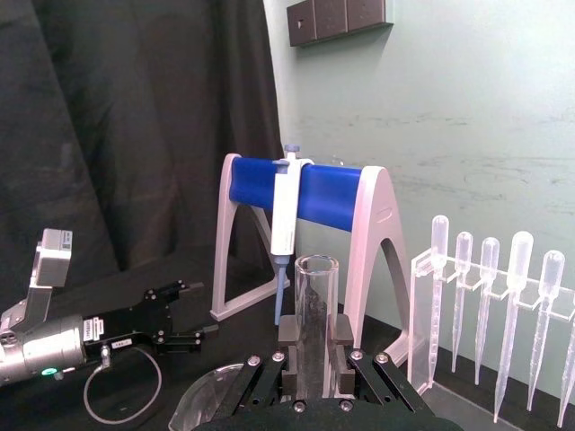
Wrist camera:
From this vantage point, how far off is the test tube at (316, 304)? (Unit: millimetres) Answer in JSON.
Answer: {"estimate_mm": 142}
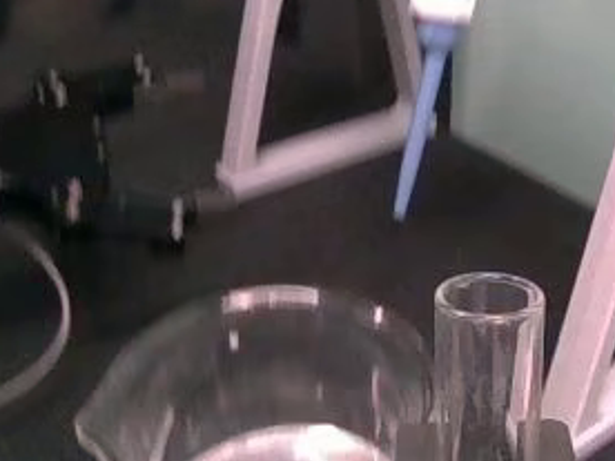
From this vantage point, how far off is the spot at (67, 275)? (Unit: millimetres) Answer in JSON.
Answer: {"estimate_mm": 511}
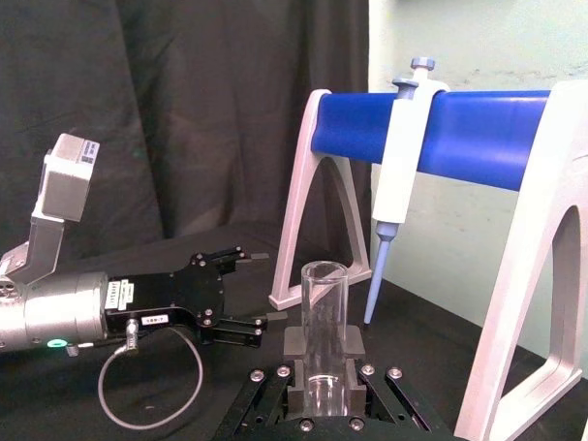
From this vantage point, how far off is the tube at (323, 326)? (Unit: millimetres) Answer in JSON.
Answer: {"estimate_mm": 142}
